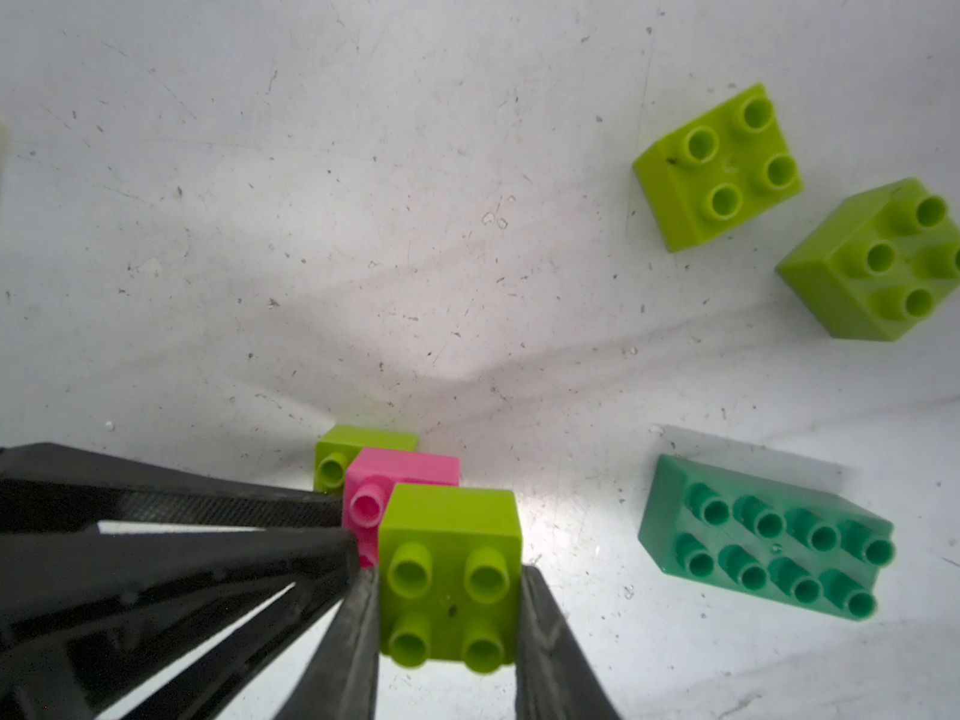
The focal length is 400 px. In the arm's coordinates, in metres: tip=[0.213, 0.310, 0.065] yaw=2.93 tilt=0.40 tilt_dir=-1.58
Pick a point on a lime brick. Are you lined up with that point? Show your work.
Lime brick: pixel (451, 561)
Going straight down, the gripper lands at: (455, 589)
Gap right in the picture ≈ -0.001 m
Gap up in the picture ≈ 0.010 m
Picture right, in the arm's axes = (cos(yaw), sin(yaw)) = (cos(2.93), sin(2.93)) = (-0.978, 0.210)
Picture up, in the arm's axes = (-sin(yaw), cos(yaw)) = (-0.210, -0.978)
Move = gap right * picture right + gap up * picture up = -0.001 * (-0.978, 0.210) + 0.010 * (-0.210, -0.978) = (-0.001, -0.010) m
New position = tip + move = (0.213, 0.310) + (-0.001, -0.010) = (0.212, 0.300) m
Distance to move = sqrt((-0.001)^2 + (-0.010)^2) = 0.010 m
Lined up (within 0.02 m)? 0.010 < 0.02, so yes
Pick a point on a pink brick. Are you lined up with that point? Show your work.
Pink brick: pixel (400, 474)
Going straight down, the gripper lands at: (455, 589)
Gap right in the picture ≈ -0.017 m
Gap up in the picture ≈ 0.019 m
Picture right, in the arm's axes = (cos(yaw), sin(yaw)) = (cos(2.93), sin(2.93)) = (-0.978, 0.210)
Picture up, in the arm's axes = (-sin(yaw), cos(yaw)) = (-0.210, -0.978)
Move = gap right * picture right + gap up * picture up = -0.017 * (-0.978, 0.210) + 0.019 * (-0.210, -0.978) = (0.013, -0.022) m
New position = tip + move = (0.213, 0.310) + (0.013, -0.022) = (0.226, 0.288) m
Distance to move = sqrt(0.013^2 + (-0.022)^2) = 0.026 m
Lined up (within 0.02 m)? 0.026 >= 0.02, so no
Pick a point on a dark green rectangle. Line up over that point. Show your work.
Dark green rectangle: pixel (763, 536)
Going straight down, the gripper lands at: (455, 589)
Gap right in the picture ≈ 0.089 m
Gap up in the picture ≈ 0.001 m
Picture right, in the arm's axes = (cos(yaw), sin(yaw)) = (cos(2.93), sin(2.93)) = (-0.978, 0.210)
Picture up, in the arm's axes = (-sin(yaw), cos(yaw)) = (-0.210, -0.978)
Move = gap right * picture right + gap up * picture up = 0.089 * (-0.978, 0.210) + 0.001 * (-0.210, -0.978) = (-0.087, 0.018) m
New position = tip + move = (0.213, 0.310) + (-0.087, 0.018) = (0.126, 0.328) m
Distance to move = sqrt((-0.087)^2 + 0.018^2) = 0.089 m
Already lined up (within 0.02 m)? 0.089 >= 0.02, so no
